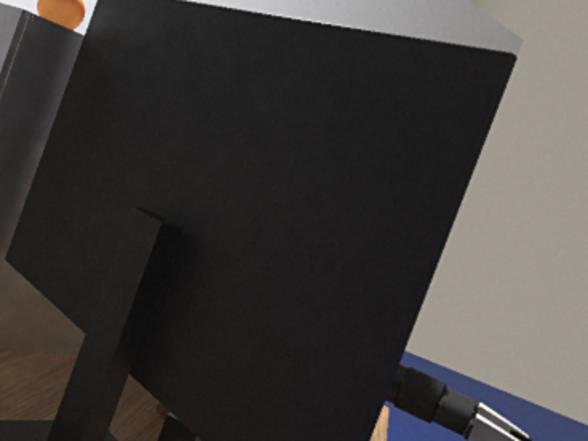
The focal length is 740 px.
Prompt: Given the surface at (200,277) and the surface at (21,229), return the one farther from the camera.
Options: the surface at (21,229) | the surface at (200,277)
Response: the surface at (21,229)

Prompt: Give me the range from the camera to the monitor at (234,254).
Options: 1388 millimeters | 644 millimeters
Response: 644 millimeters

Prompt: Camera distance of the surface at (331,277)?
Options: 356 millimeters | 897 millimeters | 565 millimeters
Response: 565 millimeters

Prompt: Q: distance between the monitor at (234,254) and the surface at (200,277)?
Options: 105 millimeters | 69 millimeters | 46 millimeters
Response: 46 millimeters

Prompt: between the surface at (267,429) and the surface at (157,374) which is further from camera
Options: the surface at (157,374) | the surface at (267,429)
Response: the surface at (157,374)

Prompt: From this vantage point, how far off is the surface at (504,427)?
Options: 570 millimeters | 1897 millimeters | 3460 millimeters | 1040 millimeters
Response: 1040 millimeters

